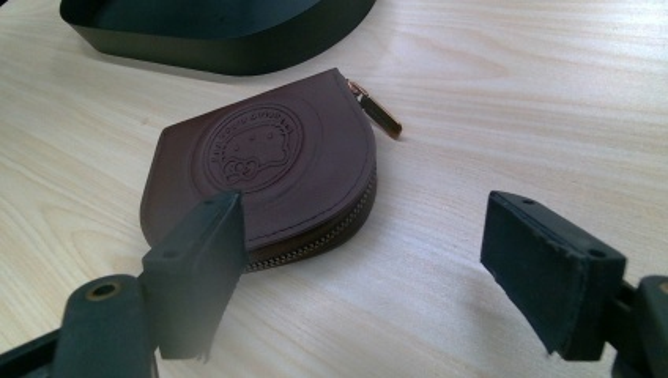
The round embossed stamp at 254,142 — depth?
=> 155 millimeters
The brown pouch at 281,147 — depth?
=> 150 millimeters
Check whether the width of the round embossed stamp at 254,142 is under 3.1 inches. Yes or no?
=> yes
